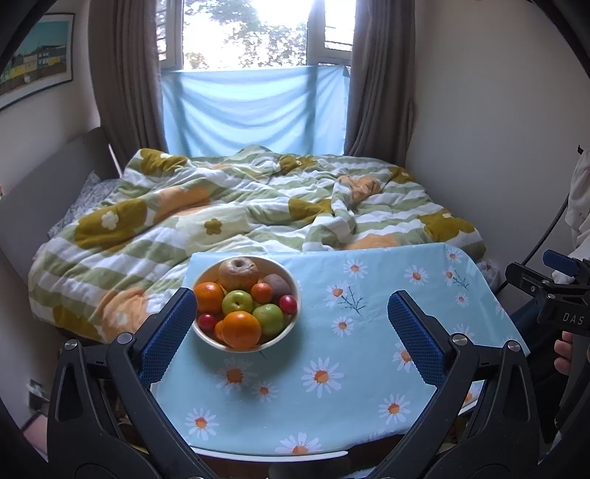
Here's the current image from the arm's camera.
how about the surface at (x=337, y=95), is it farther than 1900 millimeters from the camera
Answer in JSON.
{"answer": false}
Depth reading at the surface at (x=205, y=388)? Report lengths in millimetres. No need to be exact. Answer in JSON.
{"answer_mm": 260}
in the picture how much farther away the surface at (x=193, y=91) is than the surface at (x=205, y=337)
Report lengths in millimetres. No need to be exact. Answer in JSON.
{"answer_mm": 932}
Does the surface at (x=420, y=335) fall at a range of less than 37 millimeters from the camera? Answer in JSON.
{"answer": false}
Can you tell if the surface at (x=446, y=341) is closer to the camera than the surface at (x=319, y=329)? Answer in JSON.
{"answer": true}
